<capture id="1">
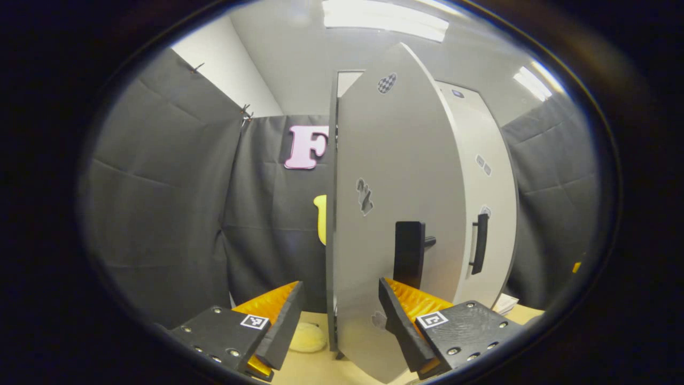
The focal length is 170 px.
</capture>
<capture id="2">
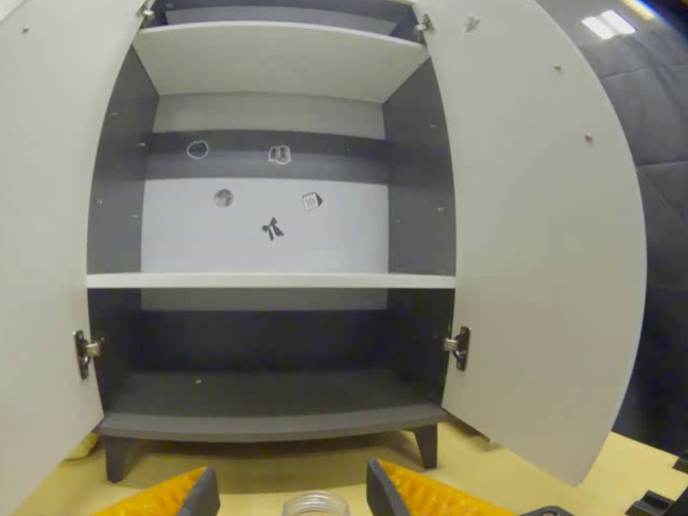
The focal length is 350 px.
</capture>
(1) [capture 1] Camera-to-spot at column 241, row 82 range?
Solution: 136.8 cm
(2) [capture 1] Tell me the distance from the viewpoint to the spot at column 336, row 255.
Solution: 31.7 cm
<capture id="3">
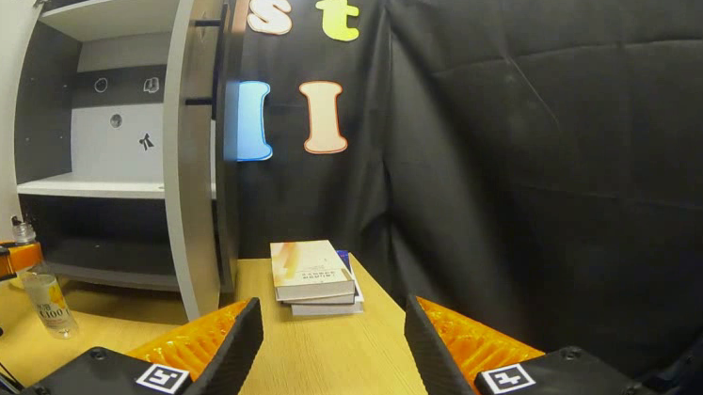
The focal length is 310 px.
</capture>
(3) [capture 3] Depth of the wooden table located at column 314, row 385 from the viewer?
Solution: 44.1 cm
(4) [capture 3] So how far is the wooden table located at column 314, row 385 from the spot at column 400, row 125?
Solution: 103.8 cm
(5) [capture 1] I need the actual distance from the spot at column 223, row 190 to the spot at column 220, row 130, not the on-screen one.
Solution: 41.7 cm
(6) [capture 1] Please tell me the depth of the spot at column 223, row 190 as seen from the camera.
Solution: 79.4 cm
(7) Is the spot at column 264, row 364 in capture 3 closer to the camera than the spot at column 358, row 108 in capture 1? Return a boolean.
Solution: false
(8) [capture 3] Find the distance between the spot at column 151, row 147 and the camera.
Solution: 68.3 cm
